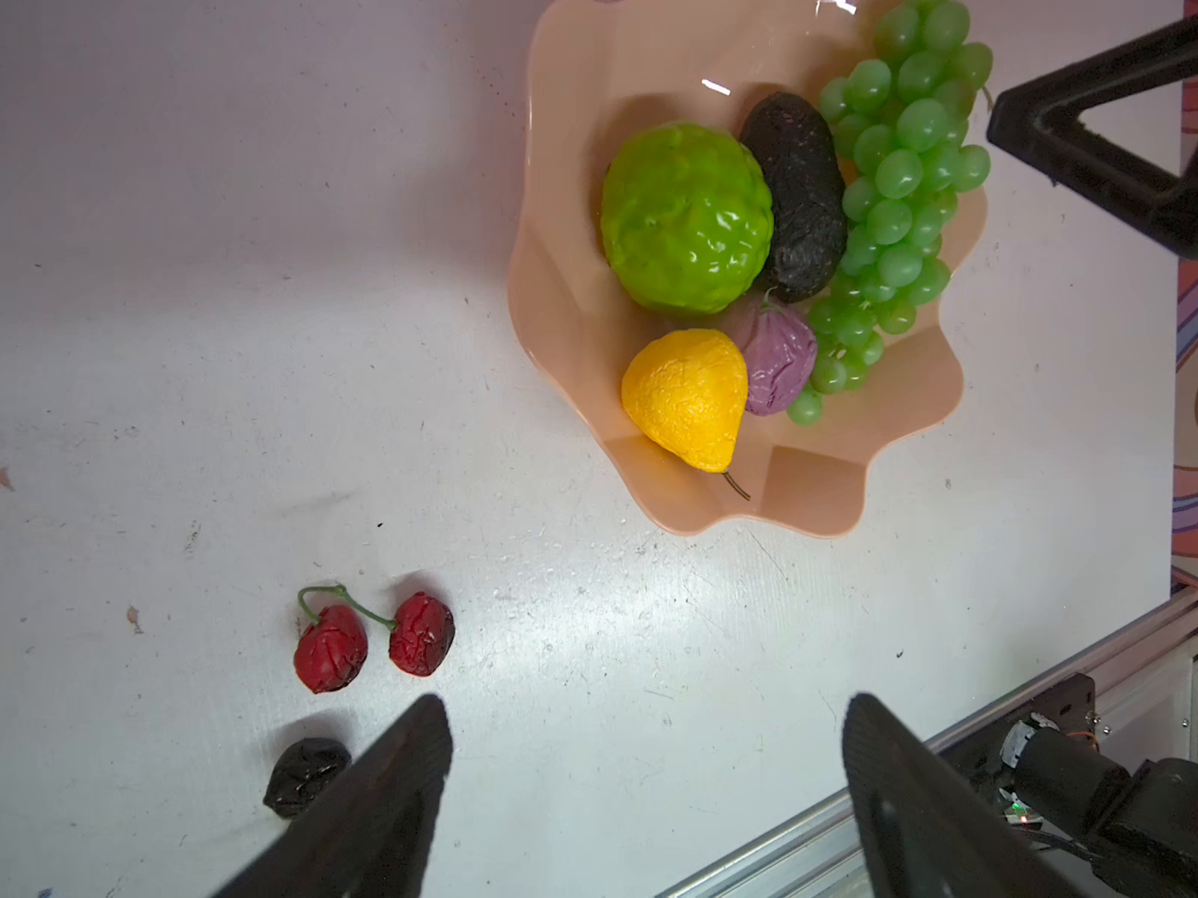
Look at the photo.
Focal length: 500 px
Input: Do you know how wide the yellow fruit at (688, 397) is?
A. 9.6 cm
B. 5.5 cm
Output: B.
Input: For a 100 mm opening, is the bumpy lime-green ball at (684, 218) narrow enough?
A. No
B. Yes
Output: B.
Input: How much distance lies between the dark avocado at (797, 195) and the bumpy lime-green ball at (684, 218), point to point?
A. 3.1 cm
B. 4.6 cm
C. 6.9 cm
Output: C.
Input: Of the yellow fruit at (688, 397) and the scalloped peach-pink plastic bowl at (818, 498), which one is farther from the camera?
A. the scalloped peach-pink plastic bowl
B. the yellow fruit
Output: A.
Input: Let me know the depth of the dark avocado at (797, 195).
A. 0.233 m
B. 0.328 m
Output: A.
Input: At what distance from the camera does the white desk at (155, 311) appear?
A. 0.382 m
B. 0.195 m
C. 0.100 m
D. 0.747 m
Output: B.
